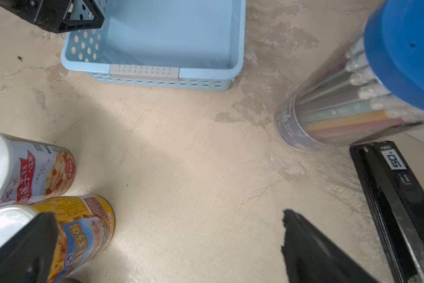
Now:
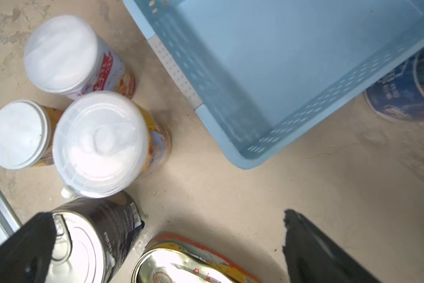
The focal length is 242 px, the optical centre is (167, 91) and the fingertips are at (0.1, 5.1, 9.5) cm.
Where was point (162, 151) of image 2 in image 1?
[94, 236]
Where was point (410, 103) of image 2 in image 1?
[304, 139]
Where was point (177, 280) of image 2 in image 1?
out of view
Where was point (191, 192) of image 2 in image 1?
[140, 265]
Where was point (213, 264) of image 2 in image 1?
out of view
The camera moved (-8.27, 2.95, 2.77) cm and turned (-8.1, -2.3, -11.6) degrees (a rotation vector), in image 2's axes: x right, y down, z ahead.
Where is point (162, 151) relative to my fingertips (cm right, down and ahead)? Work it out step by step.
Same point in image 1: (94, 236)
Lens distortion: small
Corrected for the turn = (94, 236) rotated by (8.1, 2.3, 11.6) degrees = (87, 177)
Disparity in x = 87 − 162 = -75 px
Pixels from centre = 87 − 167 = -80 px
Depth = (focal length × move right − pixels from centre × move ahead) / disparity = (242 × (-8.27) − (-80) × 2.77) / (-75) = (-2001.34 − (-221.6)) / (-75) = -1779.74 / (-75) = 23.7 cm
Right of the camera ≈ -0.5 cm
Down from the camera ≈ 5.4 cm
Offset = (right, down, depth) − fingertips = (-0.5, 5.4, 23.7) − (0.1, 5.1, 9.5) = (-0.6, 0.3, 14.2) cm
Between the fingers? no
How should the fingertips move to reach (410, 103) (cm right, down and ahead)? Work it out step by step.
Same point in image 1: (304, 139)
Lens distortion: small
Corrected for the turn = (304, 139) rotated by (8.1, 2.3, 11.6) degrees = (304, 132)
Disparity in x = 304 − 410 = -106 px
Pixels from centre = 304 − 167 = 137 px
Depth = (focal length × move right − pixels from centre × move ahead) / disparity = (242 × (-8.27) − 137 × 2.77) / (-106) = (-2001.34 − 379.49) / (-106) = -2380.83 / (-106) = 22.5 cm
Right of the camera = (x − centre x) × depth / focal length = (410 − 167) × 22.5 / 242 = 22.6 cm
Down from the camera = (y − centre y) × depth / focal length = (103 − 91) × 22.5 / 242 = 1.1 cm
Offset = (right, down, depth) − fingertips = (22.6, 1.1, 22.5) − (0.1, 5.1, 9.5) = (22.5, -4.0, 13.0) cm
Between the fingers? no
